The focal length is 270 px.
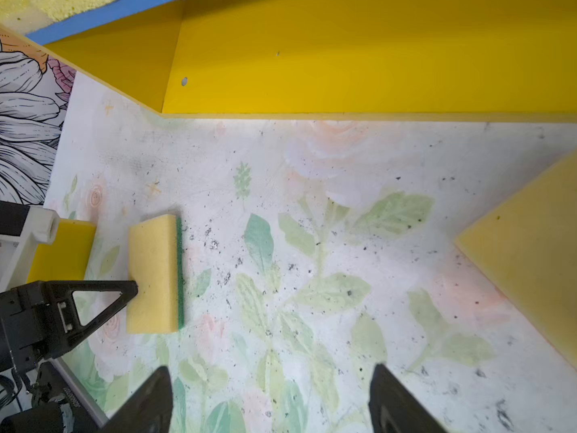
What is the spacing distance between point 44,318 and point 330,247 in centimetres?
25.8

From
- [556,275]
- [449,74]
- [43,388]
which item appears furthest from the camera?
[43,388]

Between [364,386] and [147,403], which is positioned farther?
[364,386]

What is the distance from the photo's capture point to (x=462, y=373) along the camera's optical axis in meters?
0.170

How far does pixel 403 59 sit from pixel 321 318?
188 millimetres

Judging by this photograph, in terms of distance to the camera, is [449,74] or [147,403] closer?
[147,403]

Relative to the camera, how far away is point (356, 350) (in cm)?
19.9

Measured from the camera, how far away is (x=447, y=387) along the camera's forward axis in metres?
0.173

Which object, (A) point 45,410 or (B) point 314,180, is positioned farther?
(A) point 45,410

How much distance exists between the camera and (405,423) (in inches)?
2.61

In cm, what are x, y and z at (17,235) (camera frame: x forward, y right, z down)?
(23.7, -25.5, 1.6)

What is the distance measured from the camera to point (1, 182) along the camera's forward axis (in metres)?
0.460

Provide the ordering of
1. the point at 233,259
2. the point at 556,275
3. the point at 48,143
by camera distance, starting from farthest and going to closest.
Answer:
the point at 48,143, the point at 233,259, the point at 556,275

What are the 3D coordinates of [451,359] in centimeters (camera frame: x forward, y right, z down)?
(17.4, 10.1, 8.4)

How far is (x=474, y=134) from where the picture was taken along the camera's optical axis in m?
0.187

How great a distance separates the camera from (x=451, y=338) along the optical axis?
175 mm

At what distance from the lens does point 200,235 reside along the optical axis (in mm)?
284

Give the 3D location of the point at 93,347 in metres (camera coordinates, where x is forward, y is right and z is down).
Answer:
(0.349, -0.268, 0.169)

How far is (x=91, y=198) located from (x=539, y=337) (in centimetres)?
51.4

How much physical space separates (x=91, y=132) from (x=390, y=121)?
18.07 inches

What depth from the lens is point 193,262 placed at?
284 mm

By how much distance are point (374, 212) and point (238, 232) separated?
12.6 centimetres

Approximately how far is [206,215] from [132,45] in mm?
189
